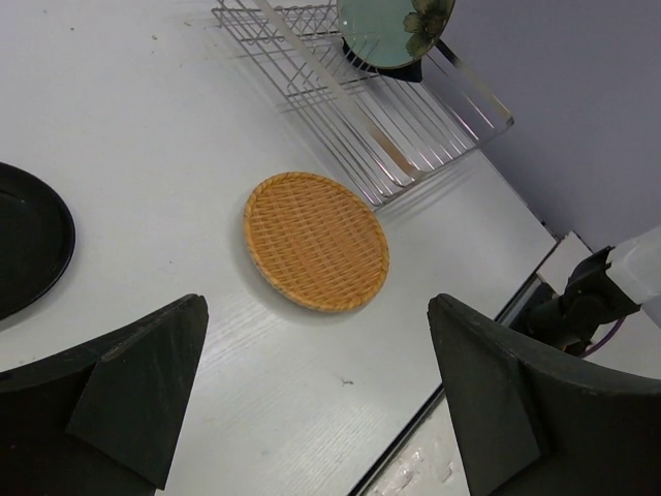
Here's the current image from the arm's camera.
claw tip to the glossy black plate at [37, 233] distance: 0.299 meters.
